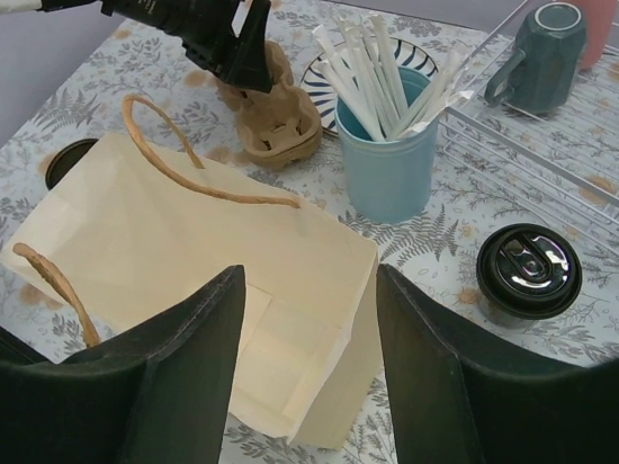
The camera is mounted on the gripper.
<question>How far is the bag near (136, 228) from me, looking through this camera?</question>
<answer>Depth: 362 mm.</answer>
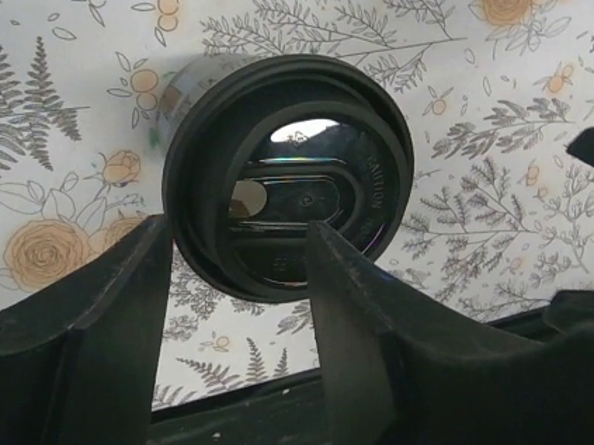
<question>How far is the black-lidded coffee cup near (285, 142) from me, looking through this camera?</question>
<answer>Depth: 166 mm.</answer>
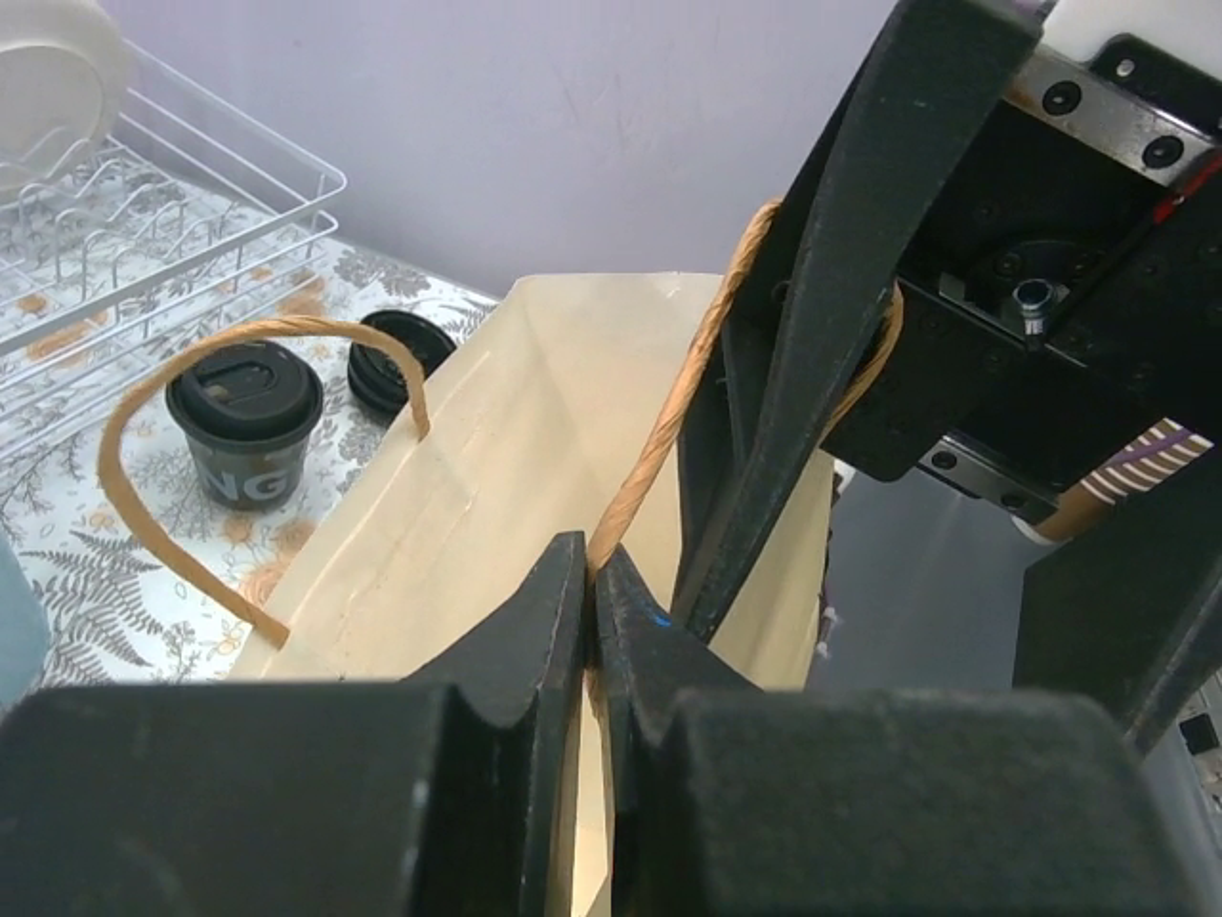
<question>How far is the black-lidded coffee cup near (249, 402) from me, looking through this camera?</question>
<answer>Depth: 445 mm.</answer>
